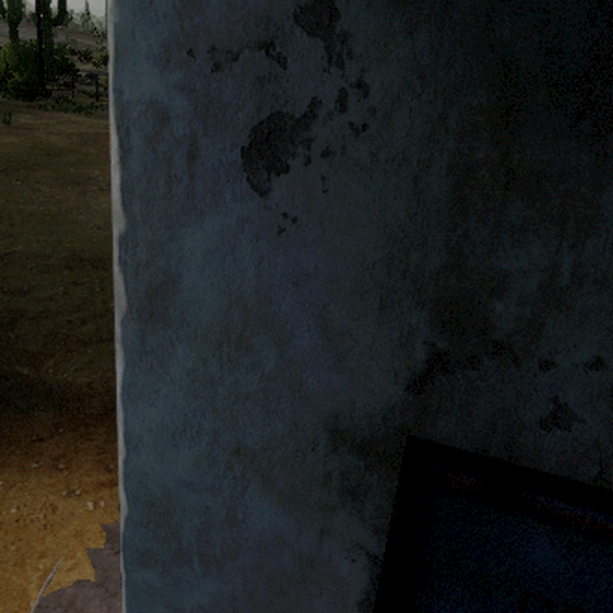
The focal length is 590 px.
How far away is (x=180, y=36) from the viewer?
1.53 m

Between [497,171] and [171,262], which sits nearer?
[497,171]

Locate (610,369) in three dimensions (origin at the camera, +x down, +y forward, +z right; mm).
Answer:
(158, 1449, 764)

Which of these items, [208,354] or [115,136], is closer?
[115,136]

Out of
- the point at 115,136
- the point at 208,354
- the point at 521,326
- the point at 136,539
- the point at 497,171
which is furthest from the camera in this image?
the point at 136,539

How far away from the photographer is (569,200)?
135cm

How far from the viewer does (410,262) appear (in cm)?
153

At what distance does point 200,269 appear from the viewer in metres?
1.75

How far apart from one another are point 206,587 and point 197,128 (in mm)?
1636

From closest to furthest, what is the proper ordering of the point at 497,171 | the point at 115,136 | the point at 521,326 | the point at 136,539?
the point at 497,171
the point at 521,326
the point at 115,136
the point at 136,539

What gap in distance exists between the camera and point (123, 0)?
1553 mm

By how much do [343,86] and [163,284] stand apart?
0.80 metres

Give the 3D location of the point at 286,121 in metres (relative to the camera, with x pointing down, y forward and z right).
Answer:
(-0.47, 1.51, -0.05)

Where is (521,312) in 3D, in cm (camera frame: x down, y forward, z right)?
(1, 148, 55)

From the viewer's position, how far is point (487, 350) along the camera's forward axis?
1.54 m

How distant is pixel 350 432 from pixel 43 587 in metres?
3.38

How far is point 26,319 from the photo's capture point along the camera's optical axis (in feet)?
25.3

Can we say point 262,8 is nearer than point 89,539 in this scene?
Yes

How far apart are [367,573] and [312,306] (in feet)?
3.05

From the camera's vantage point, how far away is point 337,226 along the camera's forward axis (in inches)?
61.6

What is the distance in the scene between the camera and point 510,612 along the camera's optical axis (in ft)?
6.14

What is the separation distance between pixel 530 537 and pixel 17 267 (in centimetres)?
918

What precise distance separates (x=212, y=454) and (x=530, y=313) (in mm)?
1122
